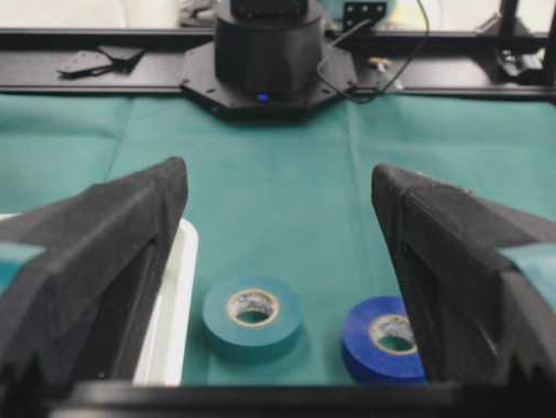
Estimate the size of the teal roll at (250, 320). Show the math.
Physical size ≈ 6.9 cm
Opposite edges: (203, 320), (300, 320)
Size in the image = 300 - 203 = 97 px
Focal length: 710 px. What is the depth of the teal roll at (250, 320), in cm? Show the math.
Depth = focal length · physical size / size in the image = 710 · 6.9 / 97 = 50.5 cm
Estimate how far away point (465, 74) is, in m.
0.914
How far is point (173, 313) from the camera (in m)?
0.482
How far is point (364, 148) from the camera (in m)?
0.758
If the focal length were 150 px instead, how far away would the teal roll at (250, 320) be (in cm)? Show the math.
Depth = focal length · physical size / size in the image = 150 · 6.9 / 97 = 10.7 cm
